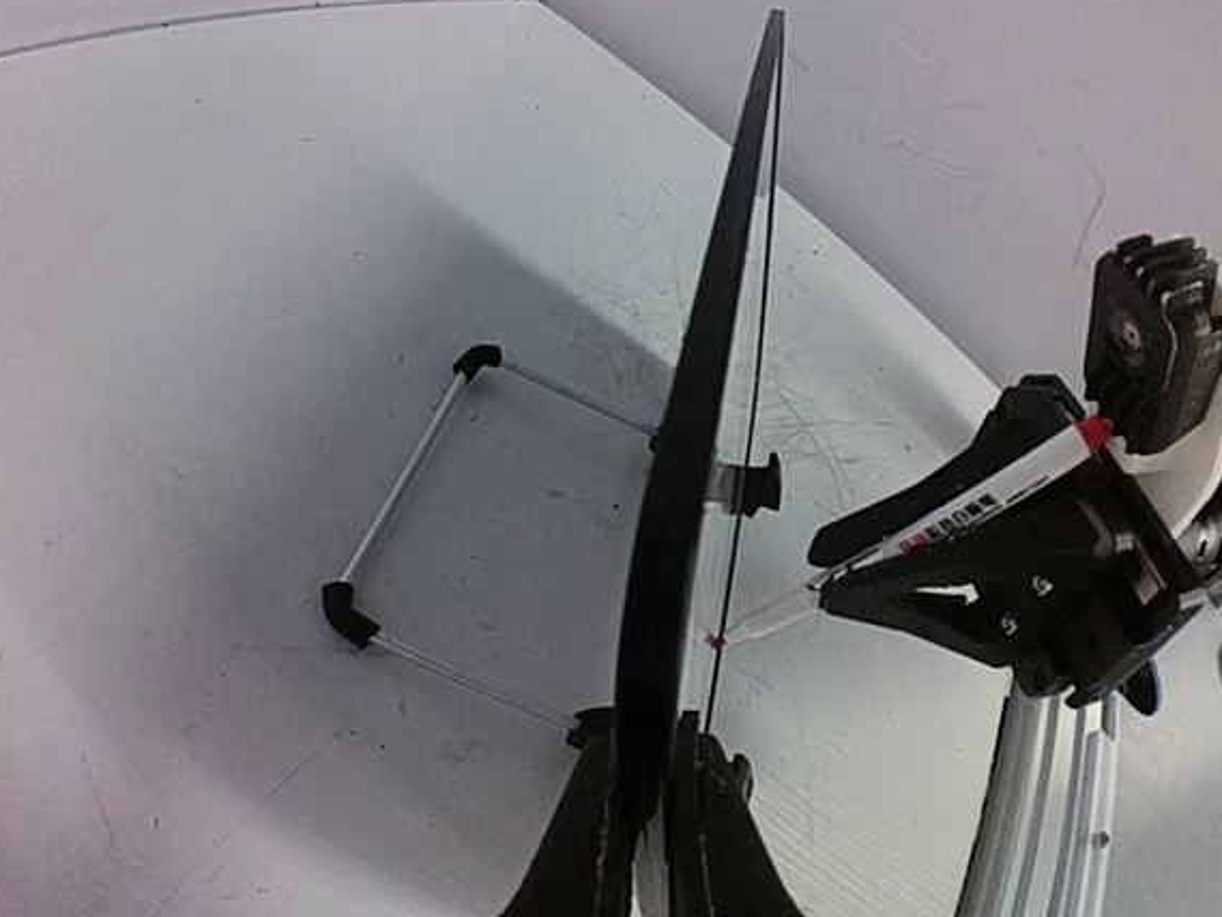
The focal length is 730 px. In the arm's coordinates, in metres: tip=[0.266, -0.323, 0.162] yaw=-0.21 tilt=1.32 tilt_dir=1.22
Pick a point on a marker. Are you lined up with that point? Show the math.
Marker: pixel (1085, 439)
Spot straight below the gripper: (413, 880)
Error right in the image ≈ 0.111 m
Error up in the image ≈ 0.085 m
Image right, in the arm's axes = (cos(yaw), sin(yaw)) = (cos(-0.21), sin(-0.21)) = (0.978, -0.208)
Image up, in the arm's axes = (-sin(yaw), cos(yaw)) = (0.208, 0.978)
Move = error right × image right + error up × image up = 0.111 × (0.978, -0.208) + 0.085 × (0.208, 0.978) = (0.126, 0.060) m
Target = tip + move = (0.266, -0.323) + (0.126, 0.060) = (0.392, -0.263) m
Length of the move = √(0.126² + 0.060²) = 0.140 m
Lined up (within 0.02 m)? 0.140 ≥ 0.02, so no
